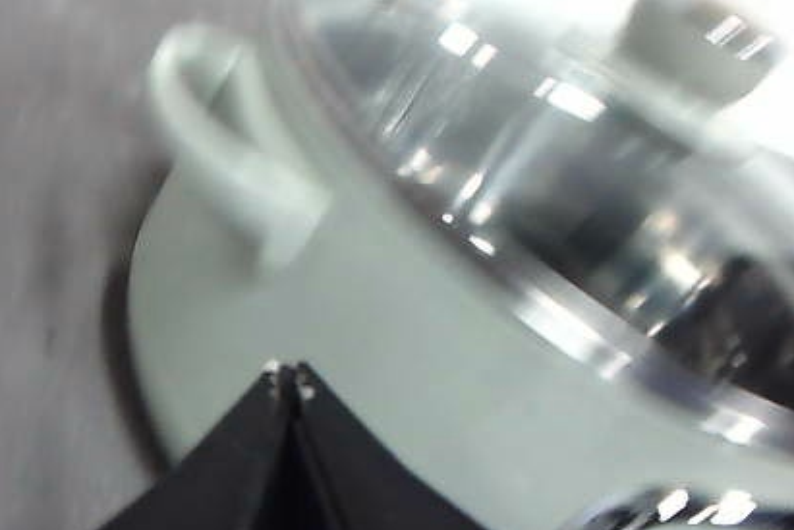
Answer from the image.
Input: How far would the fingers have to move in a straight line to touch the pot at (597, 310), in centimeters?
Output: approximately 9.5 cm
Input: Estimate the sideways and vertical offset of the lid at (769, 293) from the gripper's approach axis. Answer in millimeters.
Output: right 185 mm, down 75 mm
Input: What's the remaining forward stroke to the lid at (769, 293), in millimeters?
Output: approximately 193 mm
